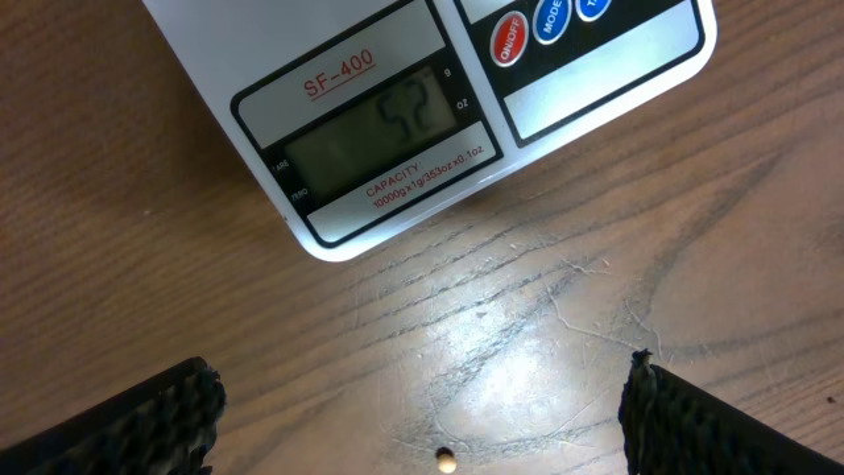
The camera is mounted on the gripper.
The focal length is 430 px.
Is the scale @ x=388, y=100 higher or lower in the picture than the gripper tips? Higher
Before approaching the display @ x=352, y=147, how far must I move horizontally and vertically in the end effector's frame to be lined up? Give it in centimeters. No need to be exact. Left 2 centimeters and up 4 centimeters
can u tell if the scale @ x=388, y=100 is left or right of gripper Left
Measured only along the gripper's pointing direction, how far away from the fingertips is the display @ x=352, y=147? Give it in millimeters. 64 millimeters
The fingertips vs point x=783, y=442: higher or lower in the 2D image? Higher
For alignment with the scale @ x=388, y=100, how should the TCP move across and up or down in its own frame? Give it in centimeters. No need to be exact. Left 1 centimeter and up 5 centimeters
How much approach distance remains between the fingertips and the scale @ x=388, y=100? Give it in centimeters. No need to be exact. 7 centimeters
